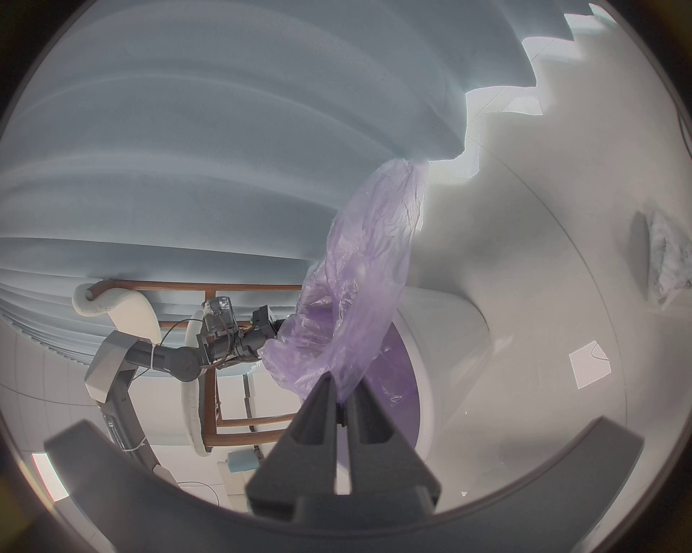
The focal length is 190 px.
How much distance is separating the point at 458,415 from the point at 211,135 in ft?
1.867

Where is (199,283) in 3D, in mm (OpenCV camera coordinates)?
(-377, 15, 411)

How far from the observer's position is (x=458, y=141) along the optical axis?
22.6cm

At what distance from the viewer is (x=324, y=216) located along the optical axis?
0.428 meters

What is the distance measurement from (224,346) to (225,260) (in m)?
0.246

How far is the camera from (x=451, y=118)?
0.651 ft

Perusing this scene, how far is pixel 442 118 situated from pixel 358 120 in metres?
0.124

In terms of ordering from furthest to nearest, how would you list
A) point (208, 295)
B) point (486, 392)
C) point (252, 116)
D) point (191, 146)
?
point (208, 295) → point (486, 392) → point (252, 116) → point (191, 146)

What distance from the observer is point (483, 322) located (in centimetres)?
24.5

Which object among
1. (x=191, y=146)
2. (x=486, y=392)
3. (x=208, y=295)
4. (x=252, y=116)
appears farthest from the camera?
(x=208, y=295)

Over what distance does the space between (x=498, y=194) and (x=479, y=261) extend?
0.387 feet

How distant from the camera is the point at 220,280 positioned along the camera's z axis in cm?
43.6

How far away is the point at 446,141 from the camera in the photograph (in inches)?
9.00

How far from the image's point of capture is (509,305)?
8.83 inches

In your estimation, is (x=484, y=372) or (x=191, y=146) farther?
(x=484, y=372)

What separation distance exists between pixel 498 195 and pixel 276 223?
42.5 cm

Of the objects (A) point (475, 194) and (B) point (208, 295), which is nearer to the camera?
(A) point (475, 194)

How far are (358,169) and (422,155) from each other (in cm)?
12.6

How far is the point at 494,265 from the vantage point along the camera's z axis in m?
0.249

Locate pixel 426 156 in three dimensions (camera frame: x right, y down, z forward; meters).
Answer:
(0.147, -0.219, 0.285)

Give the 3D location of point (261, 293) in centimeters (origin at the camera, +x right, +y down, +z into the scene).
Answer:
(-30.5, 5.5, 64.4)

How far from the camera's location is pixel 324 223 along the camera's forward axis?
1.438 ft
